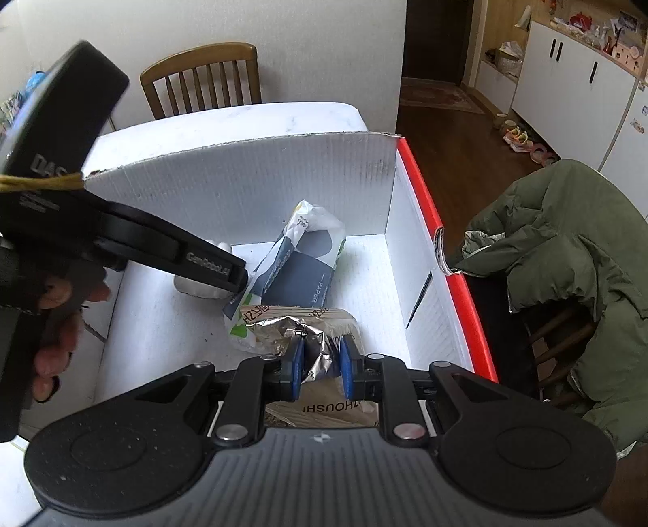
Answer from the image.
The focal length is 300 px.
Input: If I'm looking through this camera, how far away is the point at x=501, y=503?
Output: About 1.3 inches.
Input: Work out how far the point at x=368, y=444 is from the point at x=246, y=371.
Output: About 1.8 inches.
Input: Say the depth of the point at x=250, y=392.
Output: About 2.9 inches.
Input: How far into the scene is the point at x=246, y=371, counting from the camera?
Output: About 3.3 inches.
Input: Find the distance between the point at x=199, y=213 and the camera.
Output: About 8.7 inches.
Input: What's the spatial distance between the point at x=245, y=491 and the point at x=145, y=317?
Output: About 9.4 inches.
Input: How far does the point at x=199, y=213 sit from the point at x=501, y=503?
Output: About 9.7 inches.
